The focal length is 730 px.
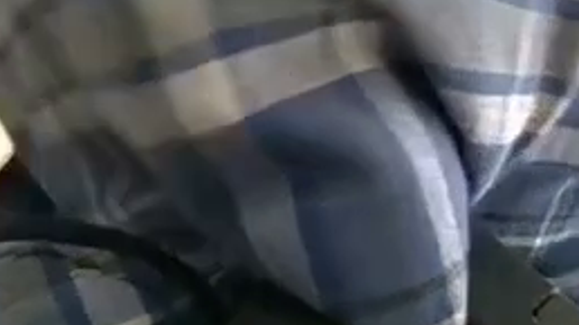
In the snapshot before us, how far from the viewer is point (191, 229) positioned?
0.085m

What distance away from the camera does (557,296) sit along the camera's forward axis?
73 millimetres

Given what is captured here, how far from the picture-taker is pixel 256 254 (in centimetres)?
8.0

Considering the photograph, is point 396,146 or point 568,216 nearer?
point 396,146

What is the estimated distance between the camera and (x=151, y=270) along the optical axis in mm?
89

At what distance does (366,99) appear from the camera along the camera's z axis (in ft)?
0.249

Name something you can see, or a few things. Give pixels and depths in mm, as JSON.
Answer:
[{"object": "plaid shirt", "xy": [411, 292], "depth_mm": 73}]

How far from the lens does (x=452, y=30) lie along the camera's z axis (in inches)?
3.07

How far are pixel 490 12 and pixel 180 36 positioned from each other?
34mm

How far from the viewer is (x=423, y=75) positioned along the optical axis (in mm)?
79

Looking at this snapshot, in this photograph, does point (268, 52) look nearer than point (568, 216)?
Yes

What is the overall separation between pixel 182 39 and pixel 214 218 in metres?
0.020

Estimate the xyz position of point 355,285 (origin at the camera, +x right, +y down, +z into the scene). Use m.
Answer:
(0.007, 0.013, 0.076)

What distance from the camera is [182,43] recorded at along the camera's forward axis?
78mm

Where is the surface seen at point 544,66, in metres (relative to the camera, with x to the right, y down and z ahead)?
(0.031, -0.012, 0.088)

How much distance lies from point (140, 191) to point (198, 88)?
0.015 meters

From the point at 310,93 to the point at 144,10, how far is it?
20 millimetres
